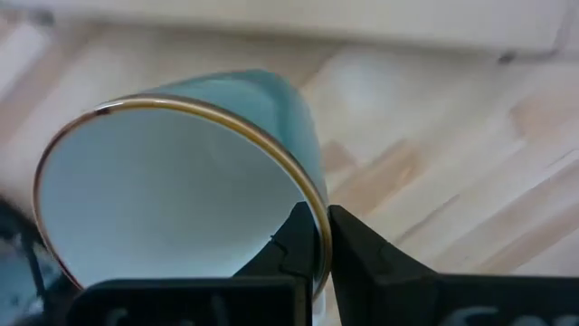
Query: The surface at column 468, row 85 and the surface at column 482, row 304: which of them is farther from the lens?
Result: the surface at column 468, row 85
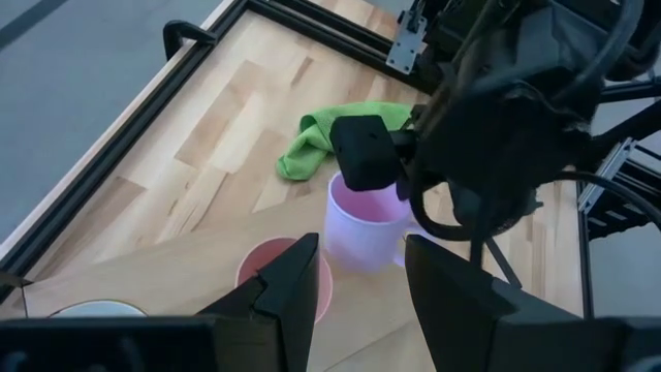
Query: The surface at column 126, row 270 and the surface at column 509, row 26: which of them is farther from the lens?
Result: the surface at column 126, row 270
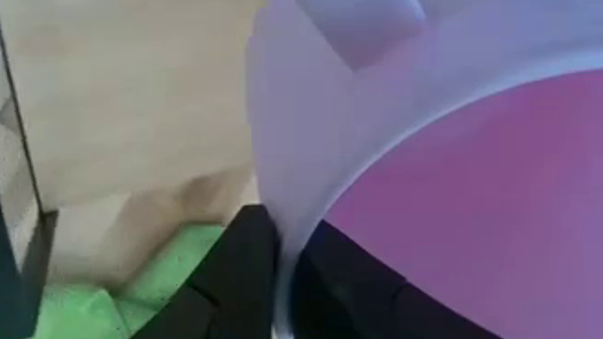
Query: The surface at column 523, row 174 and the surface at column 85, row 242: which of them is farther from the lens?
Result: the surface at column 85, row 242
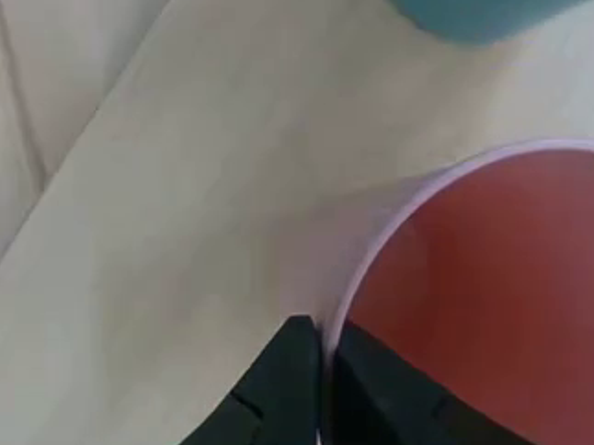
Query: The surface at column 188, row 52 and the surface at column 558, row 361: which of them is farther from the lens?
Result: the surface at column 188, row 52
